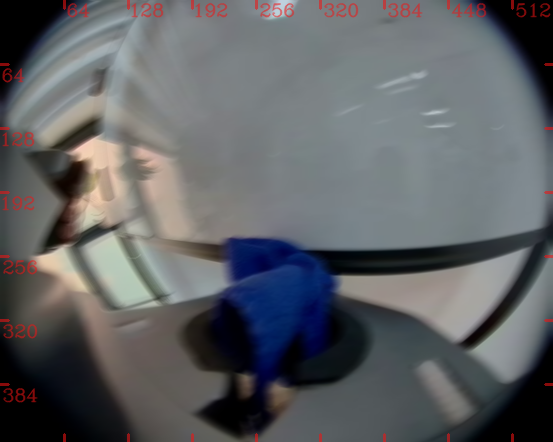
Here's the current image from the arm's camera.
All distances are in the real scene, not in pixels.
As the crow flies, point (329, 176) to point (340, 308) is seventy-eight millimetres.
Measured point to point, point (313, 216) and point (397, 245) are sixty-four millimetres apart.
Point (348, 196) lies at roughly seventy-five millimetres from the camera.
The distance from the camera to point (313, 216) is eighty-seven millimetres.
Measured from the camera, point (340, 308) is sixty-two millimetres away.
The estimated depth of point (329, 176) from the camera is seventy-four millimetres.
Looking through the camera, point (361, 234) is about seventy-nine millimetres away.
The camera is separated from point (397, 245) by seventy millimetres.
